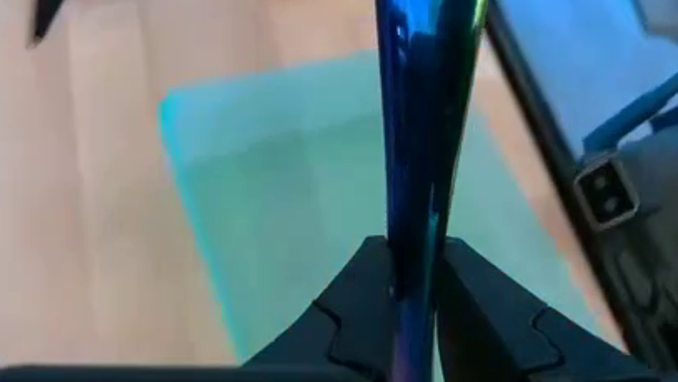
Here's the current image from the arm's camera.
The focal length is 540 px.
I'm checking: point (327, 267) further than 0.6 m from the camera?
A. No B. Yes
A
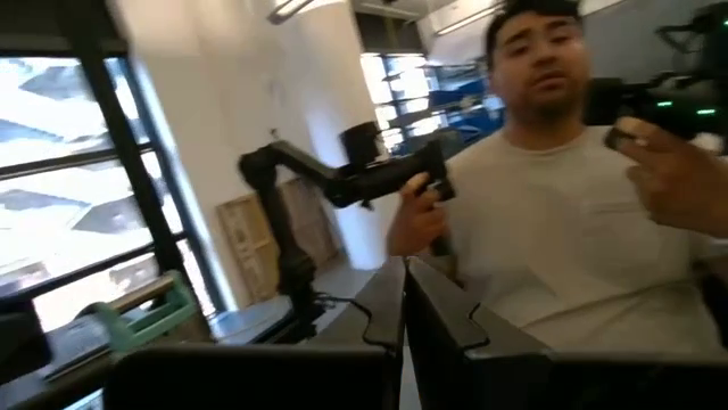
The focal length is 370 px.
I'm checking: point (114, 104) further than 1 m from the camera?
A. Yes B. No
B
